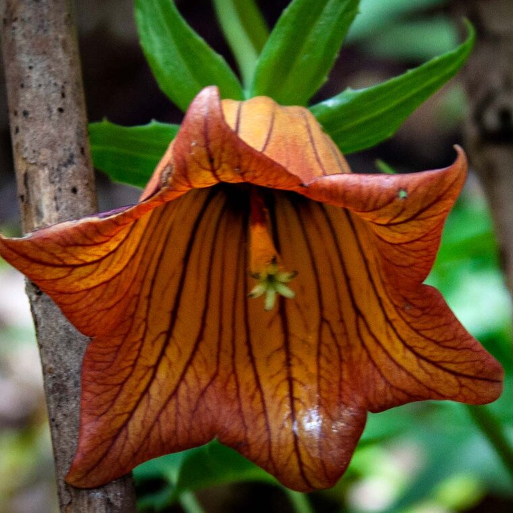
[INFO] camera depth of the flower center @ (265, 258) (centimetres): 13.8
